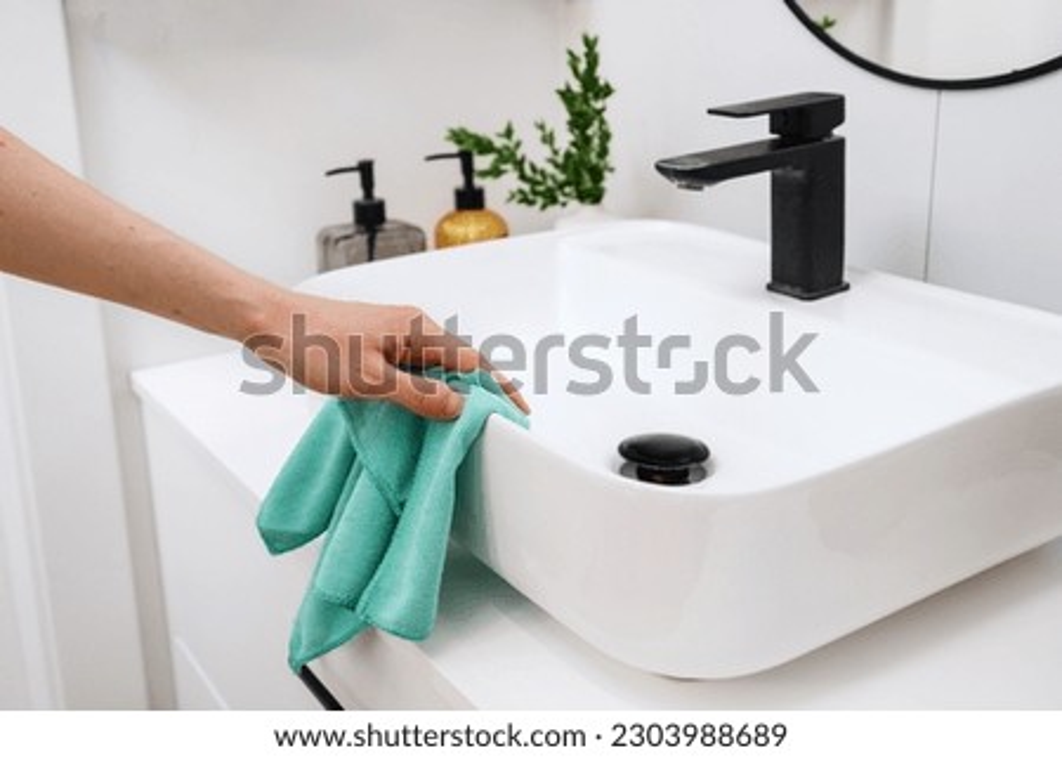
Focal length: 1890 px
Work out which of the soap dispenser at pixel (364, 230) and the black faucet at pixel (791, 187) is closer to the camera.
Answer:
The black faucet.
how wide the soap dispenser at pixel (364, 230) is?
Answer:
Approx. 0.10 meters.
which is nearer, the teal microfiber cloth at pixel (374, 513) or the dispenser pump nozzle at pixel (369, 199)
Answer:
The teal microfiber cloth.
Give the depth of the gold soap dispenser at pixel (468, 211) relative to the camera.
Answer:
Approx. 1.70 meters.
